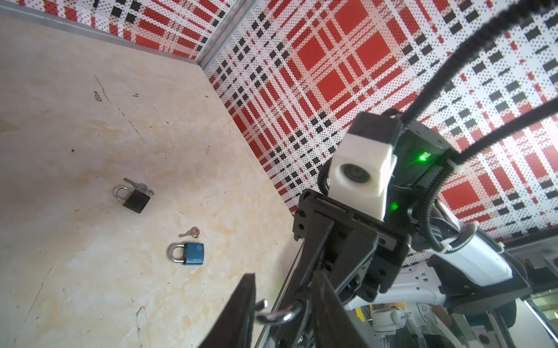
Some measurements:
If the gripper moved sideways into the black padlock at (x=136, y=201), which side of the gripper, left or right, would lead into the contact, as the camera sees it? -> left
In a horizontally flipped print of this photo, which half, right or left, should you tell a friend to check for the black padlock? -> right
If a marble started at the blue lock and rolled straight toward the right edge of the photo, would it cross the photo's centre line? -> yes
